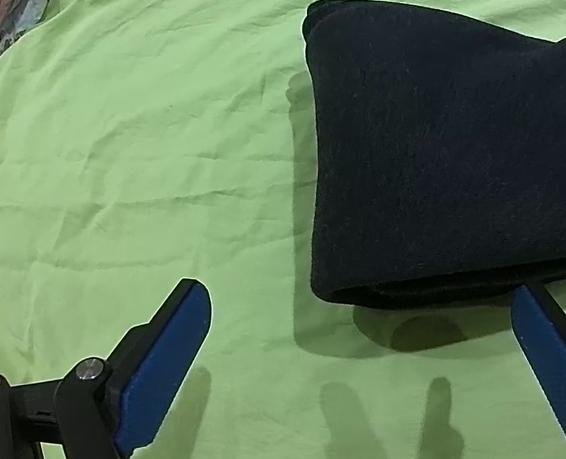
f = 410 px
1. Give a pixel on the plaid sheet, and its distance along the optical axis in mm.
not in this picture
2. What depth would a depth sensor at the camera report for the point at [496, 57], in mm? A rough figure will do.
161 millimeters
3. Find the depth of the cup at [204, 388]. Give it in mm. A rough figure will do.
cup not visible
